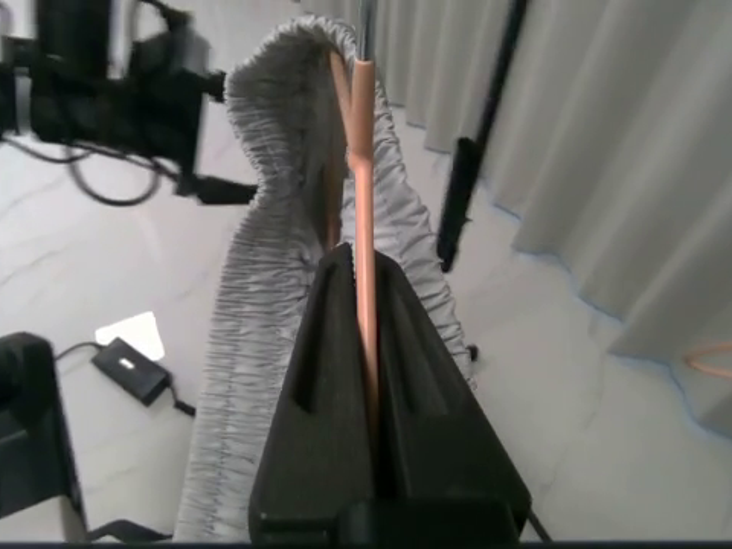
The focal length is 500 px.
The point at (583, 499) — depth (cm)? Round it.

Roughly 113 cm

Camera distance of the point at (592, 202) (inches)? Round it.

Roughly 55 in

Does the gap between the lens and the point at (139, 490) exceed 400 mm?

Yep

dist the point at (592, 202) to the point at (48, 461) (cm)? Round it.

Roughly 136 cm

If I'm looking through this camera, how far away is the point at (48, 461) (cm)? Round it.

Roughly 48 cm

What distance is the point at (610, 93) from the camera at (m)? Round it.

Roughly 1.20 m

